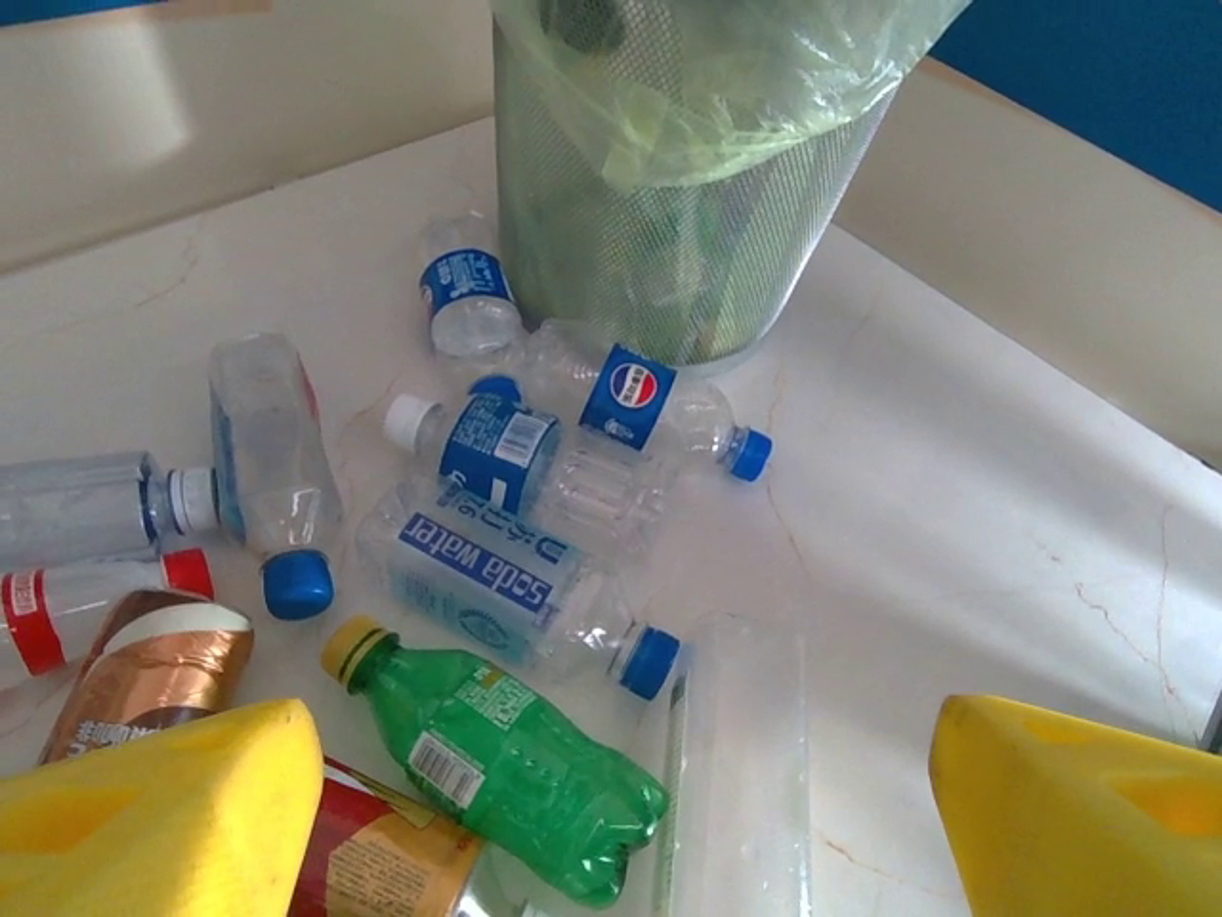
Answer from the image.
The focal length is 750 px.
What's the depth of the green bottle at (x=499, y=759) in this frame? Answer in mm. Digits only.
294
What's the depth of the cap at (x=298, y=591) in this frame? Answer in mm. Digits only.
346
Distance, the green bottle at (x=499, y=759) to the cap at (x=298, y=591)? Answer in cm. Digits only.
12.7
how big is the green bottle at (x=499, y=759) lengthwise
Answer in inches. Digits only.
6.1
